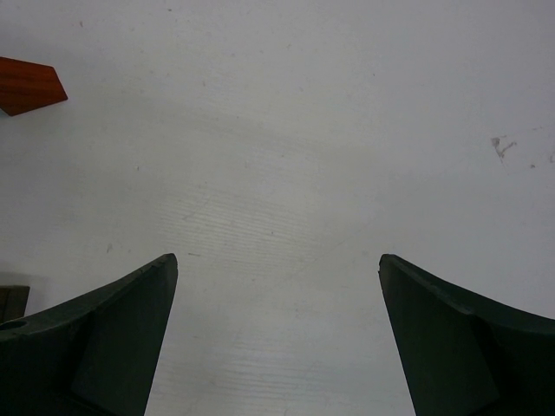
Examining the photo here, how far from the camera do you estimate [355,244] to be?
30.6cm

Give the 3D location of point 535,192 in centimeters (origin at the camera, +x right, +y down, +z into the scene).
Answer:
(27.8, -2.3, 37.3)

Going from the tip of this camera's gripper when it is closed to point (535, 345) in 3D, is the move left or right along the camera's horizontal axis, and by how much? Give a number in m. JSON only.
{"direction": "right", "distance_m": 0.045}

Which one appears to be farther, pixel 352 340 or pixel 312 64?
pixel 312 64

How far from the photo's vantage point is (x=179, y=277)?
263 mm

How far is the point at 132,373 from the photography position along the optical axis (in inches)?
4.04

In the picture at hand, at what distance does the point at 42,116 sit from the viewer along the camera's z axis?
0.254m

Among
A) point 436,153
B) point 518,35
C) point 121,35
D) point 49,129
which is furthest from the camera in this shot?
point 518,35

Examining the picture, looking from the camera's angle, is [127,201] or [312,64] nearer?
[127,201]

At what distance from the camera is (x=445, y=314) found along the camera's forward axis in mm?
91

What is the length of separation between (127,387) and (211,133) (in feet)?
0.731

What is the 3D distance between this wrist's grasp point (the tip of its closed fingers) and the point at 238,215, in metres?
0.139

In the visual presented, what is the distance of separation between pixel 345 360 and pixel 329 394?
31 mm

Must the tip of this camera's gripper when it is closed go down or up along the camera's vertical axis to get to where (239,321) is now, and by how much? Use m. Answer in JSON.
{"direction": "down", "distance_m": 0.068}

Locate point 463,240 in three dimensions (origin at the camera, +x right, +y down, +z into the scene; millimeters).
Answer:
(178, 27, 338)

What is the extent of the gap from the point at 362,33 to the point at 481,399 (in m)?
0.353

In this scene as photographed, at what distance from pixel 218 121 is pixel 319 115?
0.093 meters

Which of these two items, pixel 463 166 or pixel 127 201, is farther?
pixel 463 166

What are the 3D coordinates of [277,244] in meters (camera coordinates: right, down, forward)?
(-0.006, 0.026, 0.287)

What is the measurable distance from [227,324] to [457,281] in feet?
0.728

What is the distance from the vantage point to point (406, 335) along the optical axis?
0.390 ft

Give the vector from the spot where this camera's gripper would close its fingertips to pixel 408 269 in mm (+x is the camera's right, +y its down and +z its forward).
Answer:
(45, 2, -29)

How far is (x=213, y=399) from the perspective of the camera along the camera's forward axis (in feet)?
0.838

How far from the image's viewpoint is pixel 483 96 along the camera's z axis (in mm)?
376

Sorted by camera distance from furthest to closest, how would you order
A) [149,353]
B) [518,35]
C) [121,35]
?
[518,35]
[121,35]
[149,353]

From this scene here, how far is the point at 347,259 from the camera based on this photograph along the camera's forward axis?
0.302 m

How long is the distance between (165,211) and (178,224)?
0.014 metres
